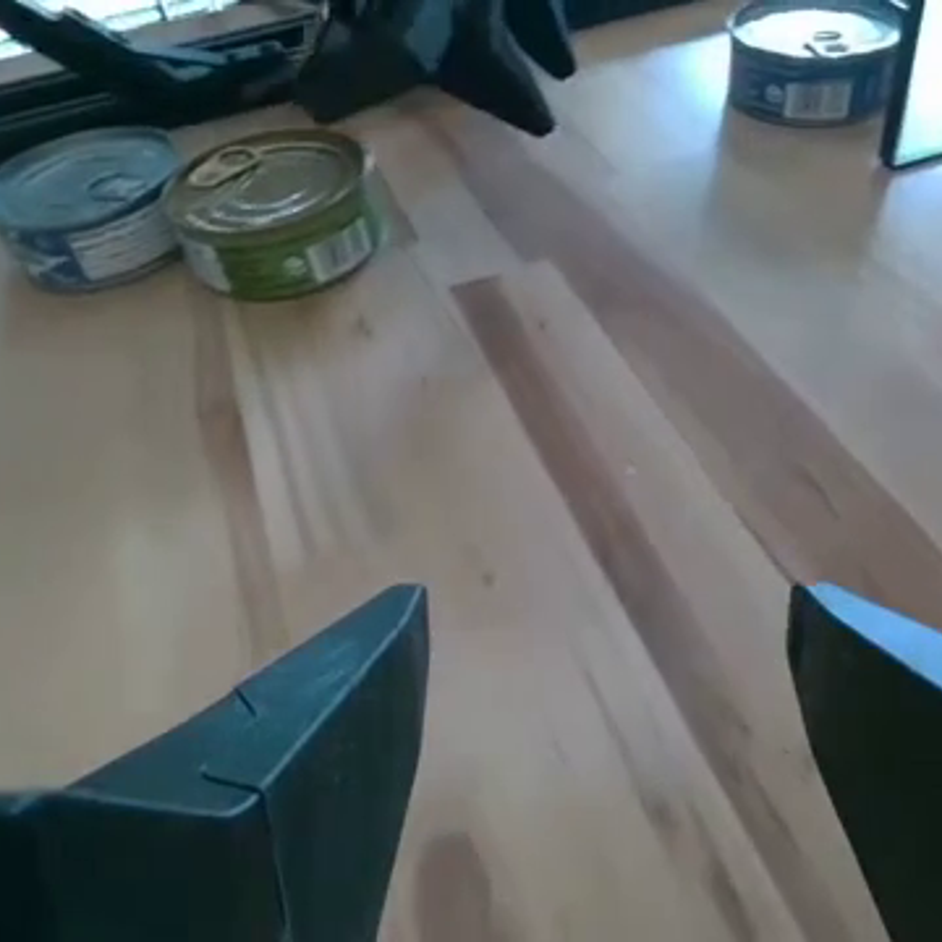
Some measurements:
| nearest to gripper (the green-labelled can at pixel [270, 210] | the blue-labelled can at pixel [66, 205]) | The green-labelled can. |
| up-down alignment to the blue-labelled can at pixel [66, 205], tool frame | 3.8 cm up. |
